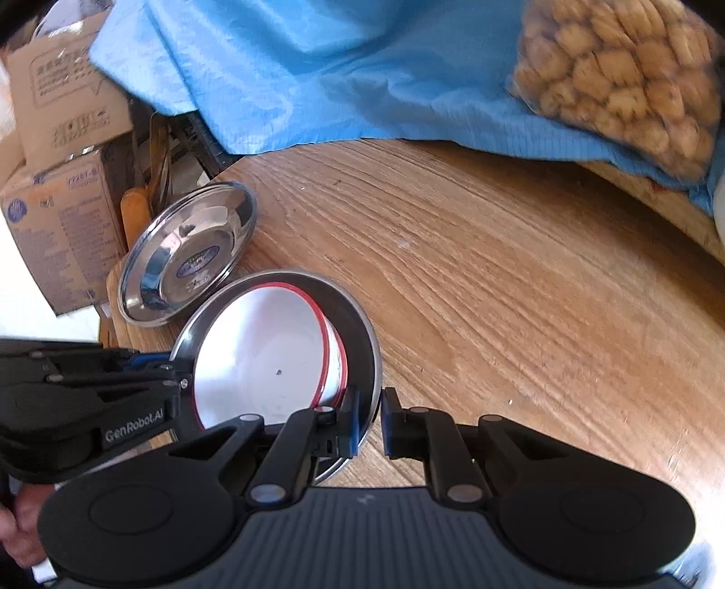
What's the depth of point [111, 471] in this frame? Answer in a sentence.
That's 50 mm.
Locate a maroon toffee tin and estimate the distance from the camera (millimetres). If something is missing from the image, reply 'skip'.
skip
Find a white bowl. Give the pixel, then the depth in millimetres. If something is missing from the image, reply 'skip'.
[263, 354], 158 mm
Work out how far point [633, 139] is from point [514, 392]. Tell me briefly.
176 mm or so.
